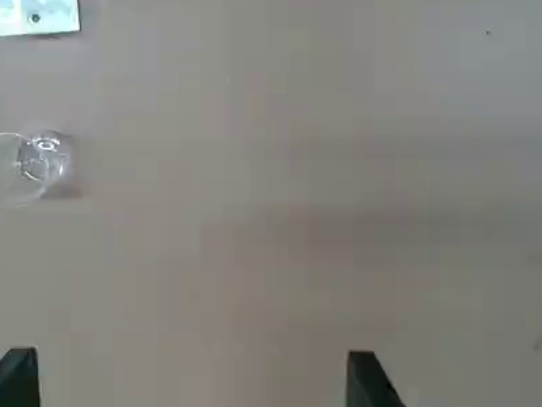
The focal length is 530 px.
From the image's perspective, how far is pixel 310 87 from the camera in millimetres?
618

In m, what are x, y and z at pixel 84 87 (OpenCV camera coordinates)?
(-0.219, -0.136, 0.596)

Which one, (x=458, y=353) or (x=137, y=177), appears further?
(x=458, y=353)

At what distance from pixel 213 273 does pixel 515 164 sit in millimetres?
389

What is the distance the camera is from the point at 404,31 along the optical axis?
0.61 metres

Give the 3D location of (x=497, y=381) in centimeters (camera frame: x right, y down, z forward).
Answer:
(29.3, 23.2, 71.6)

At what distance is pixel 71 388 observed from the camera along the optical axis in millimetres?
672

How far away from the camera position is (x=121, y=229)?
0.63 m

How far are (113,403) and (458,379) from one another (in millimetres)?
452

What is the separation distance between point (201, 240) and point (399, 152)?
261 millimetres

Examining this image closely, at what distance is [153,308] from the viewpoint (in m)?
0.66

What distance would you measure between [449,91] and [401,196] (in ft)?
0.44

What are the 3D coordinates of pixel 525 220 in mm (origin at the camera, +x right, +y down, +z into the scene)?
(310, 20, 673)

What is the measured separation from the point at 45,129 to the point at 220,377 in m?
0.38

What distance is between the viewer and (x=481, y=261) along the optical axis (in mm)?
679

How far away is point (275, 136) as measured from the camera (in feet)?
2.06

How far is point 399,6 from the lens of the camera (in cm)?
60.8

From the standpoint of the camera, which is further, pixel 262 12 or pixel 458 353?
pixel 458 353

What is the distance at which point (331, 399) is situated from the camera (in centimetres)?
70.3

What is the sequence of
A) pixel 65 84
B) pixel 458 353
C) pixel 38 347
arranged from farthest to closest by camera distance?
1. pixel 458 353
2. pixel 38 347
3. pixel 65 84

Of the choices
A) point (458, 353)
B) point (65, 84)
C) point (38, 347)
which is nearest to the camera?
point (65, 84)

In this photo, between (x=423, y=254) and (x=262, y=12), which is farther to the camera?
(x=423, y=254)

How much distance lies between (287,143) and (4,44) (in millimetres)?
351
